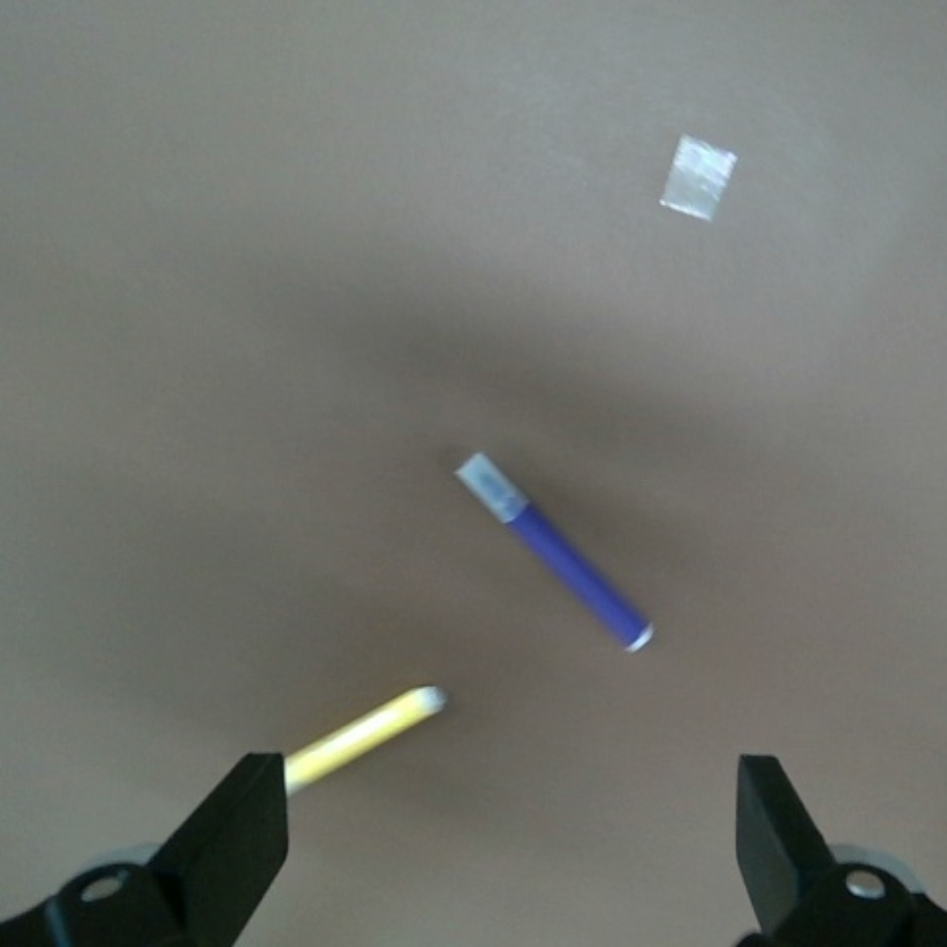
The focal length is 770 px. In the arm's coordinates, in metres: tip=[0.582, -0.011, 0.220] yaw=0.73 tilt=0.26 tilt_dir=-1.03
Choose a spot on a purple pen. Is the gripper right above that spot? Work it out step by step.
Purple pen: pixel (486, 482)
Where the gripper would land: (561, 449)
Error right in the picture ≈ -0.038 m
Error up in the picture ≈ -0.017 m
Picture right, in the arm's axes = (cos(yaw), sin(yaw)) = (cos(0.73), sin(0.73)) = (0.745, 0.667)
Picture up, in the arm's axes = (-sin(yaw), cos(yaw)) = (-0.667, 0.745)
Move = error right · picture right + error up · picture up = -0.038 · (0.745, 0.667) + (-0.017) · (-0.667, 0.745) = (-0.017, -0.038) m
New position = tip + move = (0.582, -0.011) + (-0.017, -0.038) = (0.565, -0.049) m
Length of the move = √((-0.017)² + (-0.038)²) = 0.042 m
Lined up (within 0.02 m)? 0.042 ≥ 0.02, so no
